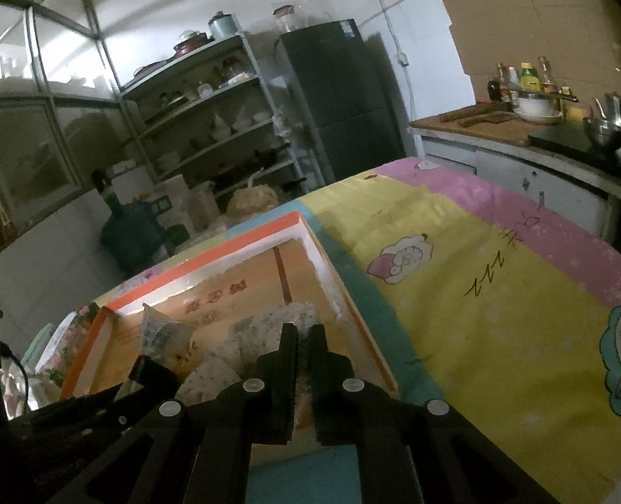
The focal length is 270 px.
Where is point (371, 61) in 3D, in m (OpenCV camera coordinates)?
(0.464, -1.426, 1.615)

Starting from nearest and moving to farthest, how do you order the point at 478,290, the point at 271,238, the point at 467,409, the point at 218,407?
the point at 218,407 < the point at 467,409 < the point at 478,290 < the point at 271,238

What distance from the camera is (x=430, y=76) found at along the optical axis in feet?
4.330

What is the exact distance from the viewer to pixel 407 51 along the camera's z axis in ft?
4.391

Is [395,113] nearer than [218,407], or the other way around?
[218,407]

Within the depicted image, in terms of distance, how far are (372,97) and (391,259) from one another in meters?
1.866

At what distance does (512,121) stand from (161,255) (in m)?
1.399

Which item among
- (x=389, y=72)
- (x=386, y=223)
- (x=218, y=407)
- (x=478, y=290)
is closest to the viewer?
(x=218, y=407)

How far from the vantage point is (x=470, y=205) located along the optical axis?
0.783 feet

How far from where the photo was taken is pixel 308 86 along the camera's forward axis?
1528mm

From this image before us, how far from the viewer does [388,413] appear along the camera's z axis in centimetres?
6.1

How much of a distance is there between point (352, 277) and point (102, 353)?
31.1 centimetres

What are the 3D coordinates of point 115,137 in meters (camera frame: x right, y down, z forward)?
(-1.398, -0.847, 1.447)

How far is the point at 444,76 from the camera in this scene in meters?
1.203

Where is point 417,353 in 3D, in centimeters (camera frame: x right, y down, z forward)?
(6.2, 5.7, 13.8)

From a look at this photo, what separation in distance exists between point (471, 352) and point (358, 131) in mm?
1885

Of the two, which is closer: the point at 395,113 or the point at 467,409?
the point at 467,409

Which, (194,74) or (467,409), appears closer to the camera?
(467,409)

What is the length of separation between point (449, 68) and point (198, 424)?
174.1 centimetres

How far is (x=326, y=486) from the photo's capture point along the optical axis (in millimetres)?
90

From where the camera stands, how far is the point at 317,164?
215.5 cm

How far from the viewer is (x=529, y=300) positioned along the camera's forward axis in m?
0.130

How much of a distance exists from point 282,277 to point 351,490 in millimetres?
191
